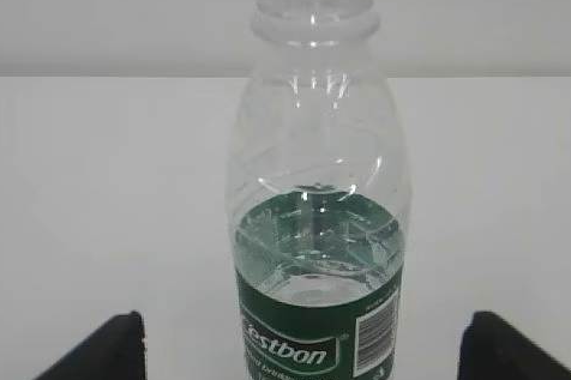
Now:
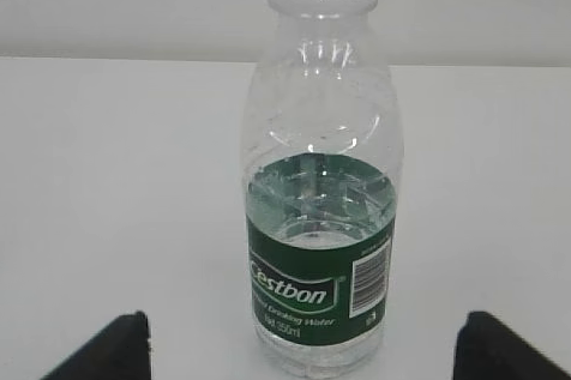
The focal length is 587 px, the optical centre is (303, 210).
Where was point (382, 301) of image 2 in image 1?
[389, 355]
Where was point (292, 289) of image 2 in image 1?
[287, 349]
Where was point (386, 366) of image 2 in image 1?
out of view
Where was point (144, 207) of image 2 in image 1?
[128, 242]
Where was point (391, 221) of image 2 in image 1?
[399, 270]
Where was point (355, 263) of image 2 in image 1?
[359, 319]
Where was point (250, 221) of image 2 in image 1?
[239, 272]
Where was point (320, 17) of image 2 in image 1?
[312, 45]
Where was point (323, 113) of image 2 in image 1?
[318, 152]
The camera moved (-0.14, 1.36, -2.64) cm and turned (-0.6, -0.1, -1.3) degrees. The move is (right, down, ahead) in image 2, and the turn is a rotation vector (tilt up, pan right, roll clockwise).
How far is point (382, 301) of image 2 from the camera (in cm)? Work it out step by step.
In image 1: (389, 355)
Lens distortion: small
Without the rotation = (389, 355) rotated by (0.6, 0.1, 1.3) degrees = (387, 350)
Shift in y = 350 − 301 = 49 px
Pixels from centre = 350 − 210 = 140 px
Depth = (focal length × move down − pixels from centre × move ahead) / shift = (587 × 1.36 − 140 × (-2.64)) / 49 = (798.32 − (-369.6)) / 49 = 1167.92 / 49 = 23.8 cm
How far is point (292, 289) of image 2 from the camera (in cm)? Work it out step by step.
In image 1: (287, 349)
Lens distortion: small
Without the rotation = (287, 349) rotated by (0.6, 0.1, 1.3) degrees = (285, 342)
Shift in y = 342 − 289 = 53 px
Pixels from centre = 342 − 210 = 132 px
Depth = (focal length × move down − pixels from centre × move ahead) / shift = (587 × 1.36 − 132 × (-2.64)) / 53 = (798.32 − (-348.48)) / 53 = 1146.8 / 53 = 21.6 cm
